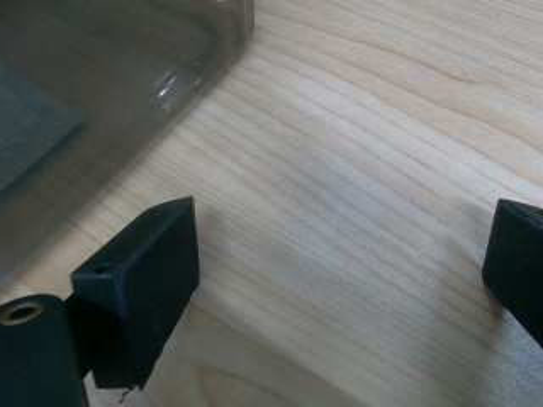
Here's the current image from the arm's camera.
what depth is the point at (145, 87) at
13.9 cm.
Tell me how far it is between the point at (348, 363) and the point at (199, 372).
3.7 cm.
Which has the lower depth value, the point at (370, 22) or the point at (199, 372)?
The point at (199, 372).
Does the point at (423, 136) appear closer to the camera than the point at (396, 387) in this picture?
No.
quick q: the point at (348, 363) farther from cam than the point at (187, 36)?
No.
Measure the point at (187, 36) to the point at (370, 22), straight line.
7.4 cm.
